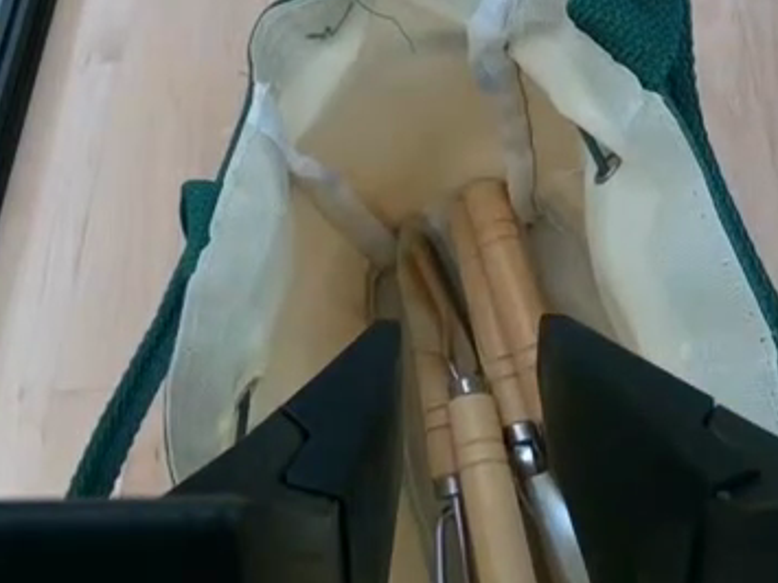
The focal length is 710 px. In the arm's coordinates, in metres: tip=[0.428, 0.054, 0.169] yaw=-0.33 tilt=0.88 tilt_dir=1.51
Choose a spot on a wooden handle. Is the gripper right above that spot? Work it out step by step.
Wooden handle: pixel (483, 463)
Spot straight below the gripper: (572, 484)
Error right in the image ≈ -0.027 m
Error up in the image ≈ 0.005 m
Image right, in the arm's axes = (cos(yaw), sin(yaw)) = (cos(-0.33), sin(-0.33)) = (0.946, -0.324)
Image up, in the arm's axes = (-sin(yaw), cos(yaw)) = (0.324, 0.946)
Move = error right × image right + error up × image up = -0.027 × (0.946, -0.324) + 0.005 × (0.324, 0.946) = (-0.024, 0.013) m
Goal = tip + move = (0.428, 0.054) + (-0.024, 0.013) = (0.404, 0.067) m
Length of the move = √((-0.024)² + 0.013²) = 0.027 m
Lined up (within 0.02 m)? 0.027 ≥ 0.02, so no
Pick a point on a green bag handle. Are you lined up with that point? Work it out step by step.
Green bag handle: pixel (627, 3)
Spot straight below the gripper: (572, 484)
Error right in the image ≈ 0.035 m
Error up in the image ≈ 0.084 m
Image right, in the arm's axes = (cos(yaw), sin(yaw)) = (cos(-0.33), sin(-0.33)) = (0.946, -0.324)
Image up, in the arm's axes = (-sin(yaw), cos(yaw)) = (0.324, 0.946)
Move = error right × image right + error up × image up = 0.035 × (0.946, -0.324) + 0.084 × (0.324, 0.946) = (0.060, 0.068) m
Goal = tip + move = (0.428, 0.054) + (0.060, 0.068) = (0.488, 0.122) m
Length of the move = √(0.060² + 0.068²) = 0.091 m
Lined up (within 0.02 m)? 0.091 ≥ 0.02, so no
